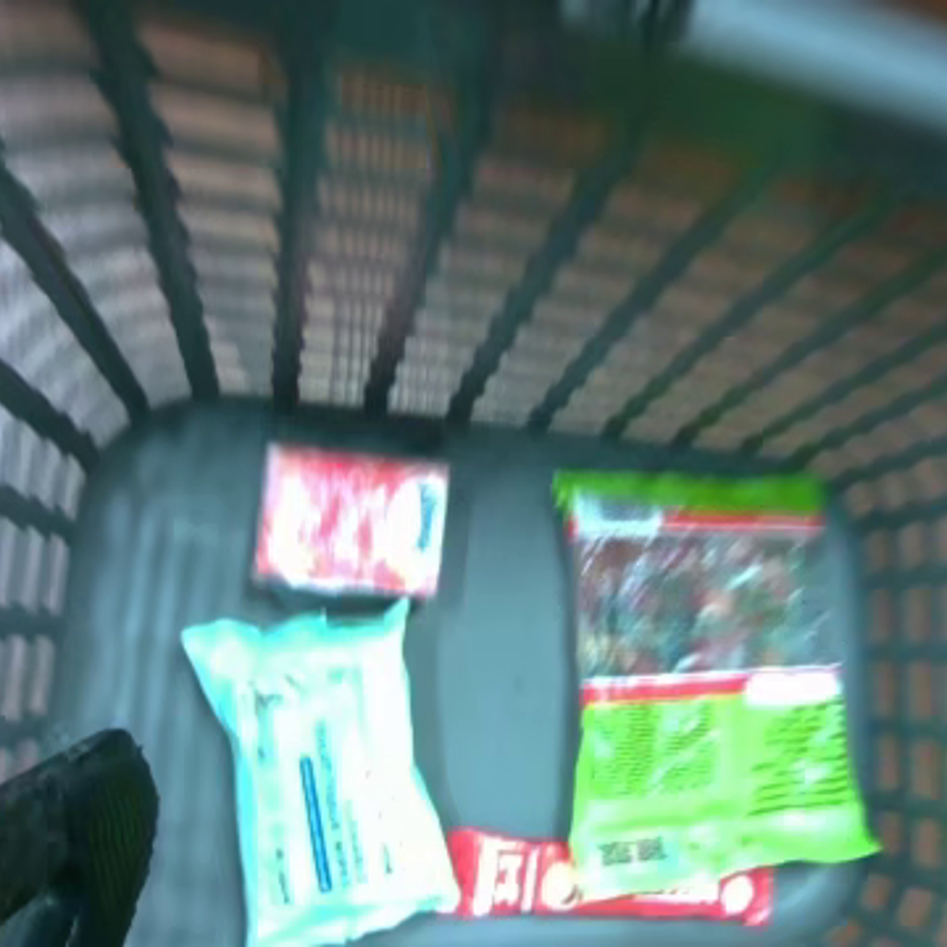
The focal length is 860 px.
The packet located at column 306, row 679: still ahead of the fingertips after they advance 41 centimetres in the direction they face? no
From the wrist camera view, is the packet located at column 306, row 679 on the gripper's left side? yes
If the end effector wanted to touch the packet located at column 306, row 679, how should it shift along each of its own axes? 11.8 centimetres to the left, 15.6 centimetres down and 20.4 centimetres forward
